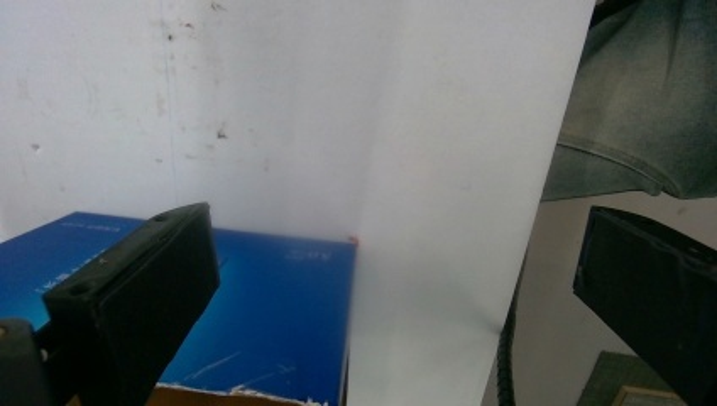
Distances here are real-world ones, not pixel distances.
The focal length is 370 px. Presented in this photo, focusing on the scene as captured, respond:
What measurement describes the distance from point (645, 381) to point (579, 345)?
0.876 ft

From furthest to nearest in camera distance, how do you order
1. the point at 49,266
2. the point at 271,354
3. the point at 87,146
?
the point at 87,146
the point at 49,266
the point at 271,354

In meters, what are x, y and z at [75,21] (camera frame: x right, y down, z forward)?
(-0.203, -0.131, 0.261)

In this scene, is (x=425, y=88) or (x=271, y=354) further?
(x=425, y=88)

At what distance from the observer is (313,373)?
17.6 centimetres

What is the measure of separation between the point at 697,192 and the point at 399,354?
37.8 centimetres

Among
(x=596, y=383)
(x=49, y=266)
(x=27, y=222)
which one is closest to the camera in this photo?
(x=49, y=266)

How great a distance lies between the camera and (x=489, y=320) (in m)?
0.332

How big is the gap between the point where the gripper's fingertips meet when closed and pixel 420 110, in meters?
0.180

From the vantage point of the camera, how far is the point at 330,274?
261mm

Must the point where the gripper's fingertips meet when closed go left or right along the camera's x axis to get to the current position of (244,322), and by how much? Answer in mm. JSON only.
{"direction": "left", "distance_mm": 74}

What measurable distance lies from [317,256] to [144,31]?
206mm

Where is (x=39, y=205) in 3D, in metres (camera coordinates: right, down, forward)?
(-0.273, 0.002, 0.311)

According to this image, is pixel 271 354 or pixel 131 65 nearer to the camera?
pixel 271 354

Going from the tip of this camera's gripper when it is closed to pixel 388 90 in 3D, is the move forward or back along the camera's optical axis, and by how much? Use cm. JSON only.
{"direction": "forward", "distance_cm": 15.6}

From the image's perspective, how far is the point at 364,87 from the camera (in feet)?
0.882

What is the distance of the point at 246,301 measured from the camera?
22.2 cm

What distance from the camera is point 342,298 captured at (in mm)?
237

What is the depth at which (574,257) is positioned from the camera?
1027 millimetres

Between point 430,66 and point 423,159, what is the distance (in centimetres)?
6.8

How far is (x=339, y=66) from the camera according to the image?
26.5 cm

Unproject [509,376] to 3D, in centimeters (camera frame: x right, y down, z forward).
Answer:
(13.5, 15.5, 32.6)

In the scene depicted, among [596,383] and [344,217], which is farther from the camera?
[596,383]

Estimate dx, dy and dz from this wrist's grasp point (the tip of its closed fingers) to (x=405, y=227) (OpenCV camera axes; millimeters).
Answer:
(28, 12, 191)

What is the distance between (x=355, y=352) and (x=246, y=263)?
0.502 ft

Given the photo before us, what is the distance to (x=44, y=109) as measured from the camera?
0.283 m

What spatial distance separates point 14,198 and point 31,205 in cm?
1.4
